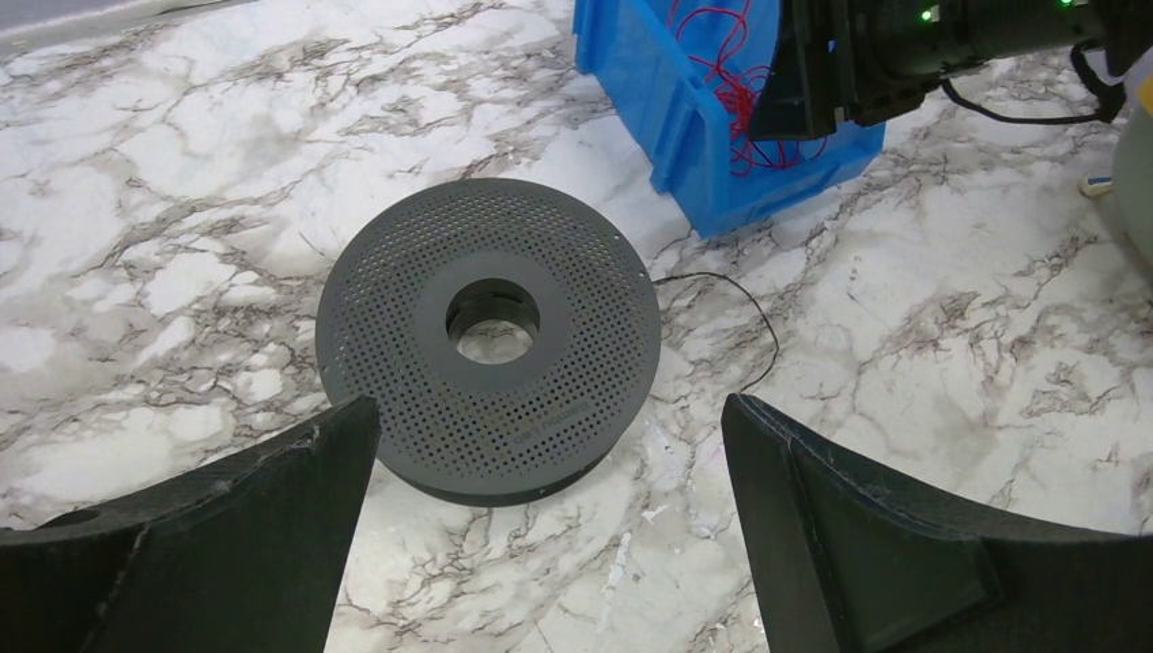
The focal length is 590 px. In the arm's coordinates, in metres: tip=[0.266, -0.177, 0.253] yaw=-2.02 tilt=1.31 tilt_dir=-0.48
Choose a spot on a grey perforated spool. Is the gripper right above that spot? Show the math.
Grey perforated spool: at (490, 248)
Where the gripper would land: (526, 526)
Error right in the image ≈ -0.030 m
Error up in the image ≈ 0.156 m
Image right, in the arm's axes = (cos(yaw), sin(yaw)) = (cos(-2.02), sin(-2.02)) = (-0.434, -0.901)
Image up, in the arm's axes = (-sin(yaw), cos(yaw)) = (0.901, -0.434)
Move = error right × image right + error up × image up = -0.030 × (-0.434, -0.901) + 0.156 × (0.901, -0.434) = (0.154, -0.041) m
New position = tip + move = (0.266, -0.177) + (0.154, -0.041) = (0.420, -0.218) m
Length of the move = √(0.154² + (-0.041)²) = 0.159 m
Lined up (within 0.02 m)? 0.159 ≥ 0.02, so no
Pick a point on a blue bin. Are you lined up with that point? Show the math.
Blue bin: at (630, 51)
Where the gripper would land: (526, 526)
Error right in the image ≈ 0.063 m
Error up in the image ≈ 0.323 m
Image right, in the arm's axes = (cos(yaw), sin(yaw)) = (cos(-2.02), sin(-2.02)) = (-0.434, -0.901)
Image up, in the arm's axes = (-sin(yaw), cos(yaw)) = (0.901, -0.434)
Move = error right × image right + error up × image up = 0.063 × (-0.434, -0.901) + 0.323 × (0.901, -0.434) = (0.264, -0.197) m
New position = tip + move = (0.266, -0.177) + (0.264, -0.197) = (0.530, -0.374) m
Length of the move = √(0.264² + (-0.197)²) = 0.329 m
Lined up (within 0.02 m)? 0.329 ≥ 0.02, so no
